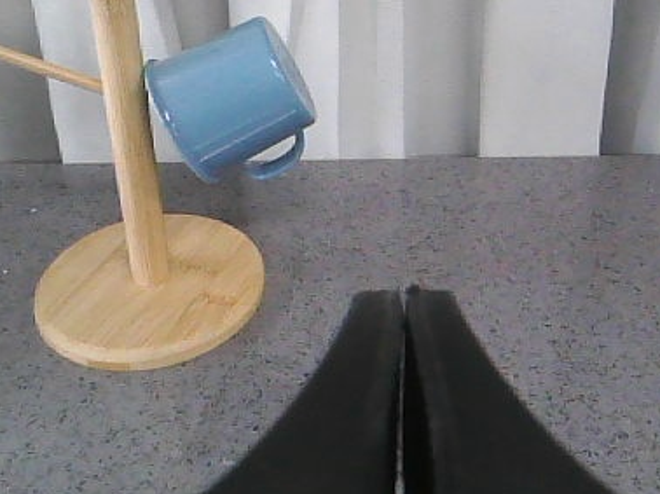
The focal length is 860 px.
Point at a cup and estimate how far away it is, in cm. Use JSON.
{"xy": [233, 96], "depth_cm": 44.5}
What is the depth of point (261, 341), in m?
0.491
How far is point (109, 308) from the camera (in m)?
0.497
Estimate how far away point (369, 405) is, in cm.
8.3
